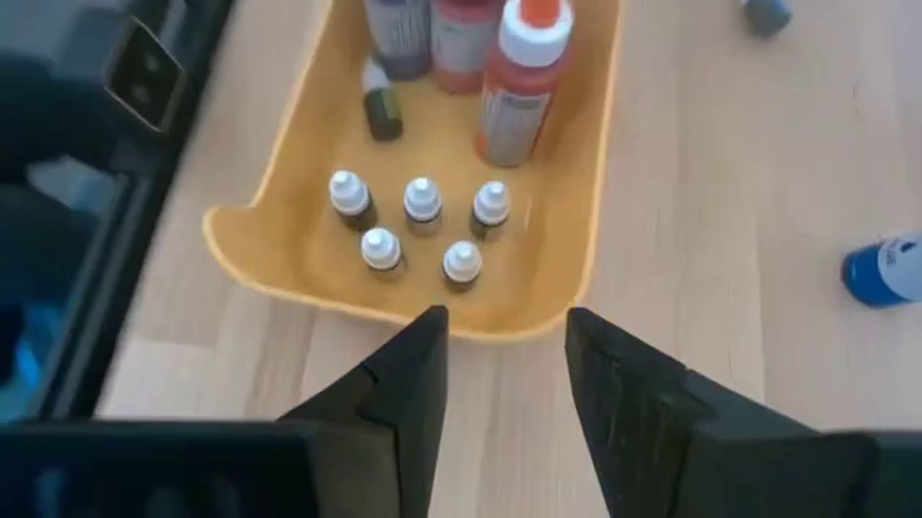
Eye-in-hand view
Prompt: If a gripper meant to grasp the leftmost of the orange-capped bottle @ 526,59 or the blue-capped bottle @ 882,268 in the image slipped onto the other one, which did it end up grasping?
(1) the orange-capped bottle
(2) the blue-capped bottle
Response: (2) the blue-capped bottle

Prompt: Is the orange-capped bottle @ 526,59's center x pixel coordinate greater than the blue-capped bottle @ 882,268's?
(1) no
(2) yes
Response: (1) no

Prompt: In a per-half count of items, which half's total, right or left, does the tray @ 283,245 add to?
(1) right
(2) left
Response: (2) left

